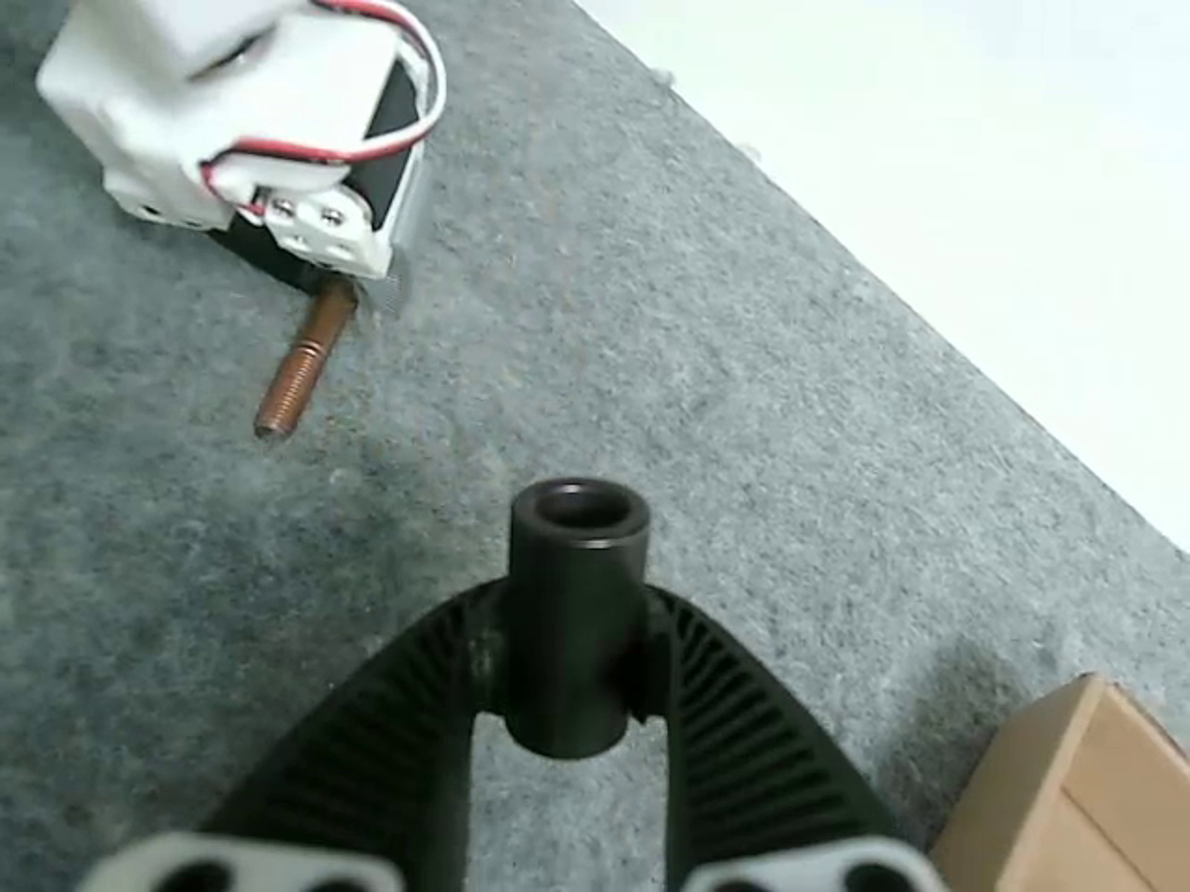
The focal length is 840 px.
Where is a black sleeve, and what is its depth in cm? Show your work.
Pixel: (575, 610)
Endpoints: (570, 759), (576, 478)
Span in the image = sqrt((576 - 570)^2 + (759 - 478)^2) = 281 px
Physical span: about 4.1 cm
Depth = focal length * physical span / span in the image = 840 * 4.1 / 281 = 12.3 cm
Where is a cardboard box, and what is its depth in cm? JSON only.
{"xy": [1081, 790], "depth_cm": 26.9}
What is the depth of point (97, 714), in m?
0.163
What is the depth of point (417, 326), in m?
0.264
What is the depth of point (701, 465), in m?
0.289
